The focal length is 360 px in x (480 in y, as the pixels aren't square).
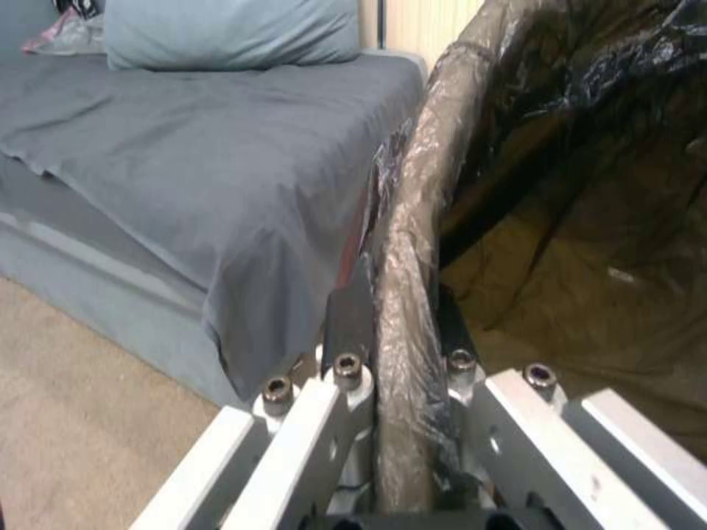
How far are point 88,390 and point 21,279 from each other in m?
0.330

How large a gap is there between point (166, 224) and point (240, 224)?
0.090 meters

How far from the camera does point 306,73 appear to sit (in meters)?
0.822

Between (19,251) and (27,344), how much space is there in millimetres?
136

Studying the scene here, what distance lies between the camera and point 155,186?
448 mm

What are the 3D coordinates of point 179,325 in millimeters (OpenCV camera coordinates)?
(-249, 60, 522)

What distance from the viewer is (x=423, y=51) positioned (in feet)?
3.127

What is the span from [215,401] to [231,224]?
0.944 feet

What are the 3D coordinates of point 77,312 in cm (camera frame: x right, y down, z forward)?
(-53.6, 6.2, 70.5)

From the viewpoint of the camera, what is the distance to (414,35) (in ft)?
3.107

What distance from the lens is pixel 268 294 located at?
17.26 inches

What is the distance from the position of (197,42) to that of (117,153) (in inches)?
16.80

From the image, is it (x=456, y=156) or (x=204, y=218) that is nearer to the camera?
(x=456, y=156)

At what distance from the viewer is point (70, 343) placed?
0.699m

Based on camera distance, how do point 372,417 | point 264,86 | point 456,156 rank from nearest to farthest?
point 372,417 → point 456,156 → point 264,86

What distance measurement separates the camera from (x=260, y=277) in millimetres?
424

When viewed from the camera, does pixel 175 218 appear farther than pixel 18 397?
No

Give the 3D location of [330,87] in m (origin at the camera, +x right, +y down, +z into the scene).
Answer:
(-0.045, -0.281, 0.746)

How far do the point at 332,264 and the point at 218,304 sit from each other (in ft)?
0.724

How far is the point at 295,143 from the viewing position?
1.772ft

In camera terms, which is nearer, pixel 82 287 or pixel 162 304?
pixel 162 304

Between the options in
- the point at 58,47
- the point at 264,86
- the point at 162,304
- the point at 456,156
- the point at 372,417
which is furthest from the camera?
the point at 58,47

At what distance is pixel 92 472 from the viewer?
52.6cm
